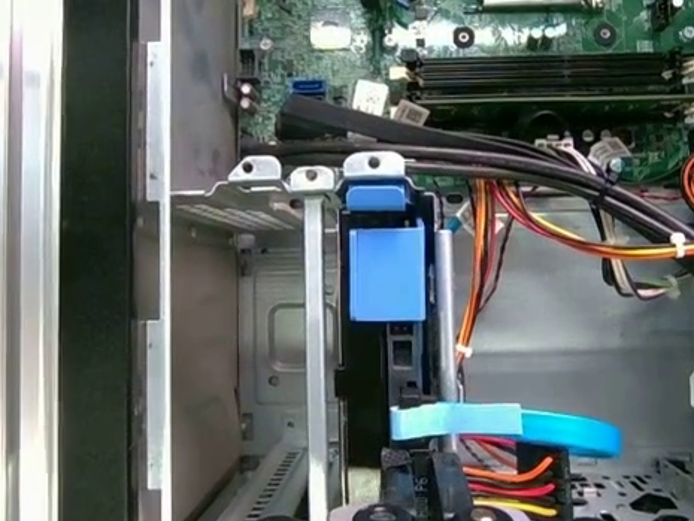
- Find the distance between pixel column 552, row 99 and pixel column 347, row 205. Use inches.
- 5.9 inches
- What is the distance between the camera and pixel column 651, row 448, in inches?
- 12.0 inches
- Which one is more in the foreground, pixel column 347, row 205 or pixel column 247, row 293?
- Pixel column 347, row 205
